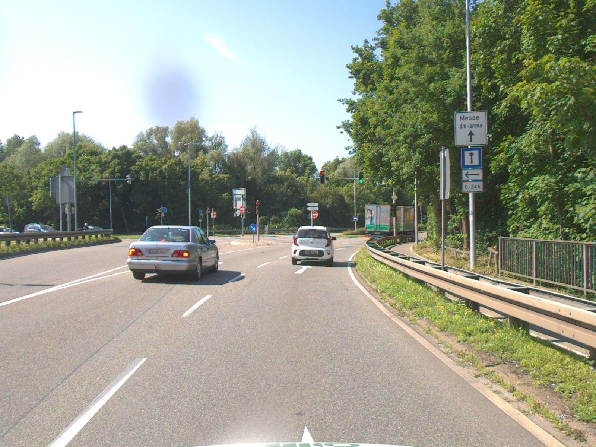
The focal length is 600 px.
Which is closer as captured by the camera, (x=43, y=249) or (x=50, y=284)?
(x=50, y=284)

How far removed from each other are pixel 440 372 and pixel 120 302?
7.16 m

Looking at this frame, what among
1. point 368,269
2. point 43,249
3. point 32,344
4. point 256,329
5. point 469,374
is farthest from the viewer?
point 43,249

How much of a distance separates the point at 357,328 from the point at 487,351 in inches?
103

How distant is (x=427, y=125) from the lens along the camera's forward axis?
21.8 m

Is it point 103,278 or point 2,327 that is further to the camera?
point 103,278

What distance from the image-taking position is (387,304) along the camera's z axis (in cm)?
1244

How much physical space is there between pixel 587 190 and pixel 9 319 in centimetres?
1129

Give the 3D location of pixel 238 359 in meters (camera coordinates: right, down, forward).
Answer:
(-0.70, 1.51, 7.00)

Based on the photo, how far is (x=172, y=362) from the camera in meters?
6.74

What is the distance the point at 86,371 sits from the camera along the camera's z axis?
6.38m

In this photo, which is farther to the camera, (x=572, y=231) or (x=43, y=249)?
(x=43, y=249)

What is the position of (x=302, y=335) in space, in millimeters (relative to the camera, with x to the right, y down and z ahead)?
(61, 1536, 8650)

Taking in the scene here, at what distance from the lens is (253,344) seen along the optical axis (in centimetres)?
797

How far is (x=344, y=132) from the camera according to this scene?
33173 millimetres

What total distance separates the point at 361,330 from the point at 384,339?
0.79m

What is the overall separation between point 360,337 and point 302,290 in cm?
616

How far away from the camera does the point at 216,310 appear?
1091cm

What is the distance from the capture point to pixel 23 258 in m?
24.7

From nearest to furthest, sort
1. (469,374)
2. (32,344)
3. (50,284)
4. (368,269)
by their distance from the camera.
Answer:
(469,374) → (32,344) → (50,284) → (368,269)

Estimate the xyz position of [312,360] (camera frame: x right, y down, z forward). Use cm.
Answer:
(17, 152, 703)

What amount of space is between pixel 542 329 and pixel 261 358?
3.11 metres

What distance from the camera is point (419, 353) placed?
7.52 meters
